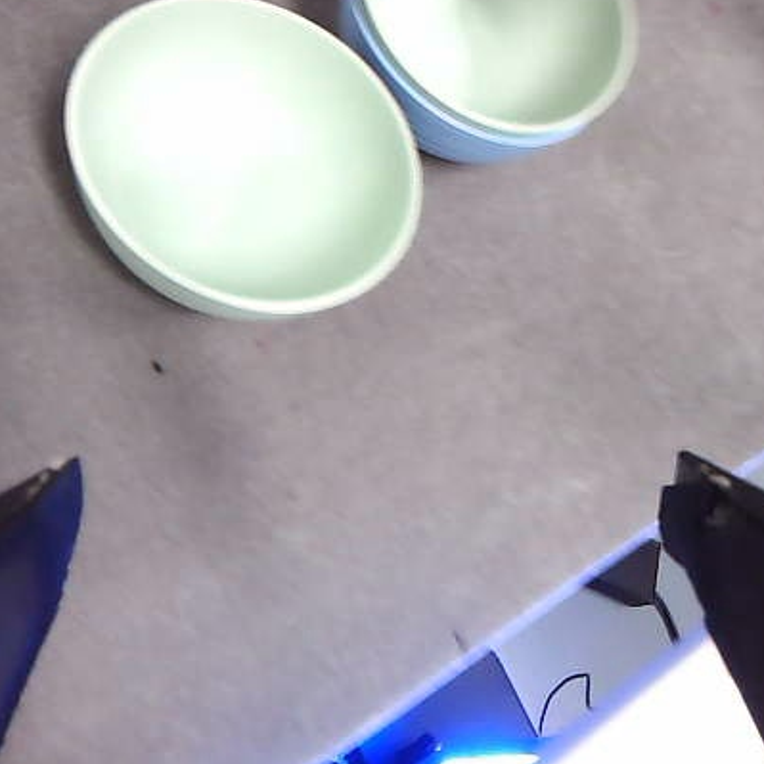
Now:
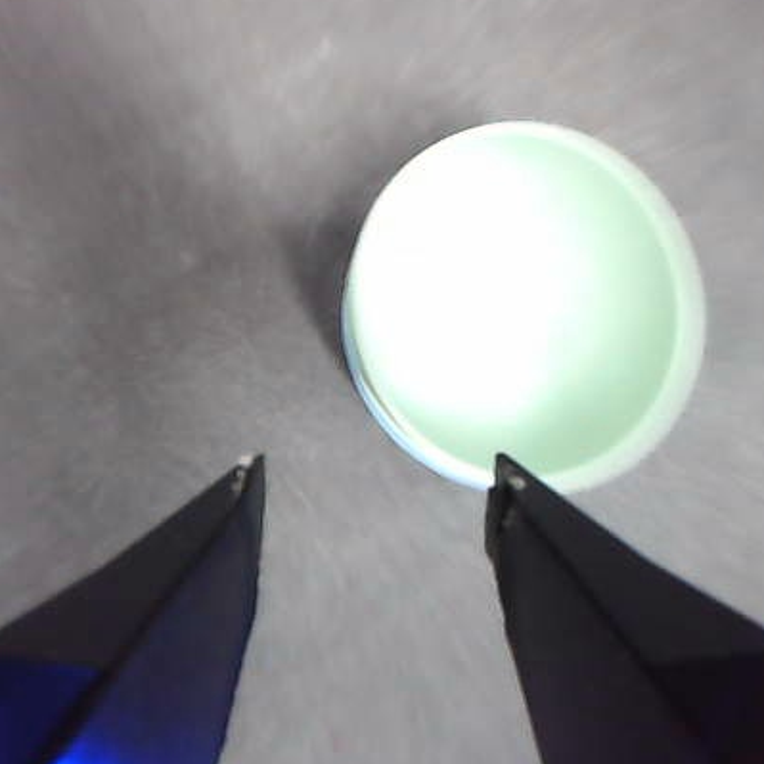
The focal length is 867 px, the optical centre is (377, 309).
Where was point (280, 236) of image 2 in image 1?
out of view
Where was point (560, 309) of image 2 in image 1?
[510, 65]
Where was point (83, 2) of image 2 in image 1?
out of view
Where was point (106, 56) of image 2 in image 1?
out of view
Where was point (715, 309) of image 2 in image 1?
[620, 128]
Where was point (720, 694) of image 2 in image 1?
on the gripper
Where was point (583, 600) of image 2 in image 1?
on the gripper
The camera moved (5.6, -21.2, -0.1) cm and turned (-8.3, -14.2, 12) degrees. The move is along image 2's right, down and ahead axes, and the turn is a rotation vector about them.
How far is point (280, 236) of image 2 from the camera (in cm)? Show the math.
Same point in image 1: out of view, so can't triangulate
Estimated depth ~ 42.4 cm
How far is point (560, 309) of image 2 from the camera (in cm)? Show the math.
Same point in image 1: (510, 65)
Lens distortion: small
Without the rotation = (510, 65) rotated by (8.3, 14.2, -12) degrees = (680, -149)
Parallax in y = -149 - 309 = -458 px
Pixels from centre = -149 - 309 = -458 px
Depth = (focal length * move down - pixels from centre * move ahead) / parallax = (867 * (-21.2) - (-458) * (-0.1)) / (-458) = (-18380.4 - 45.8) / (-458) = -18426.2 / (-458) = 40.2 cm
